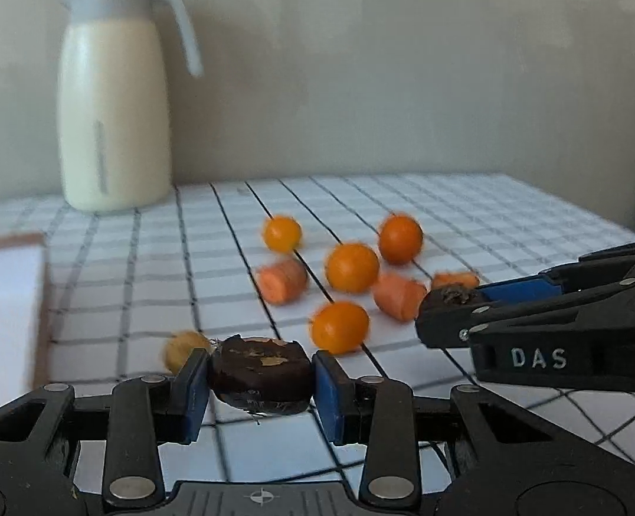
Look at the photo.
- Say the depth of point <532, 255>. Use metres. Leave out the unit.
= 0.418
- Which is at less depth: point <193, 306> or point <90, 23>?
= point <193, 306>
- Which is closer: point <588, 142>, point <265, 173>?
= point <265, 173>
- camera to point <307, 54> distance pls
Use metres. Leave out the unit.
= 0.573
